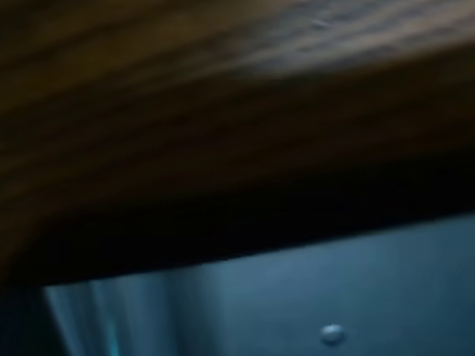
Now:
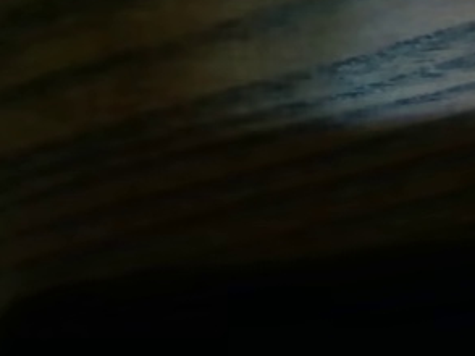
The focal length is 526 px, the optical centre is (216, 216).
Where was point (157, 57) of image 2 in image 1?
[124, 26]
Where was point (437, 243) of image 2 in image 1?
[352, 162]
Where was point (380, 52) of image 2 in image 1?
[280, 14]
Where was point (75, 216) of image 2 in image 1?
[76, 149]
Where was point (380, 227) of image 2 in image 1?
[304, 150]
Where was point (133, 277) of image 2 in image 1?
[122, 198]
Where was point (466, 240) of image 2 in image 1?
[375, 159]
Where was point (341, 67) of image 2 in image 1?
[254, 26]
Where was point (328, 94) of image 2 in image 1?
[248, 47]
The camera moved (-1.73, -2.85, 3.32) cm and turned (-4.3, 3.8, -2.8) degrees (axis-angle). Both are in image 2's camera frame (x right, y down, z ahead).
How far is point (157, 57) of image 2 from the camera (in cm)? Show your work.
Same point in image 1: (124, 26)
Lens distortion: small
With the camera's turn undone = (124, 26) rotated by (4.3, -3.8, 2.8) degrees = (95, -28)
Shift in y = -28 - 57 = -85 px
Pixels from centre = -28 - 216 = -244 px
Depth = (focal length × move down - pixels from centre × move ahead) / shift = (526 × (-2.85) - (-244) × 3.32) / (-85) = (-1499.1 - (-810.08)) / (-85) = -689.02 / (-85) = 8.1 cm
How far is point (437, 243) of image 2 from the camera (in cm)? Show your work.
Same point in image 1: (352, 162)
Lens distortion: small
With the camera's turn undone = (352, 162) rotated by (4.3, -3.8, 2.8) degrees = (320, 129)
Shift in x = 320 - 437 = -117 px
Pixels from centre = 320 - 216 = 104 px
Depth = (focal length × move right - pixels from centre × move ahead) / shift = (526 × (-1.73) - 104 × 3.32) / (-117) = (-909.98 - 345.28) / (-117) = -1255.26 / (-117) = 10.7 cm
